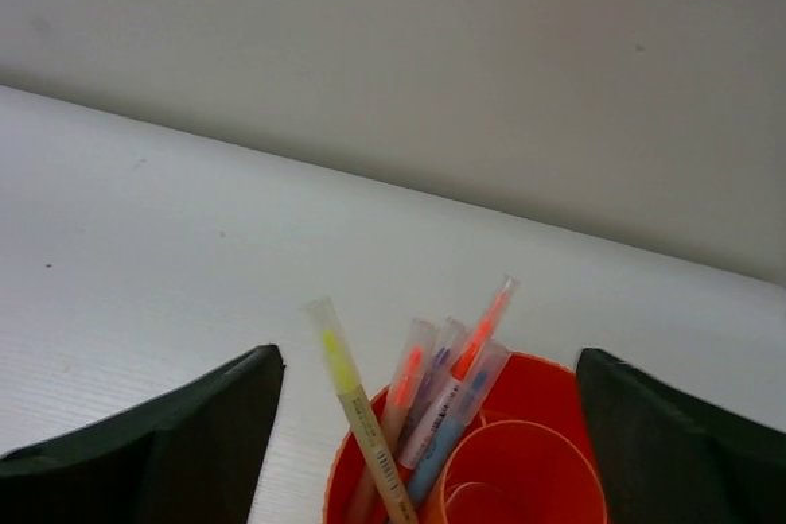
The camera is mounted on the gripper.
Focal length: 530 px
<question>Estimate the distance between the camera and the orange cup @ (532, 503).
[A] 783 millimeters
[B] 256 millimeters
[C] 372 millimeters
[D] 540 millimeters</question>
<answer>[B] 256 millimeters</answer>
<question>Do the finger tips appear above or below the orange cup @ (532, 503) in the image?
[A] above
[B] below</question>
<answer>[A] above</answer>
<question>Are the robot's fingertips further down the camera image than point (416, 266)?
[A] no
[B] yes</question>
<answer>[B] yes</answer>
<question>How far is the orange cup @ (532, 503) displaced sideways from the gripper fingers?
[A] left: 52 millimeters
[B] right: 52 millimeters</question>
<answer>[B] right: 52 millimeters</answer>
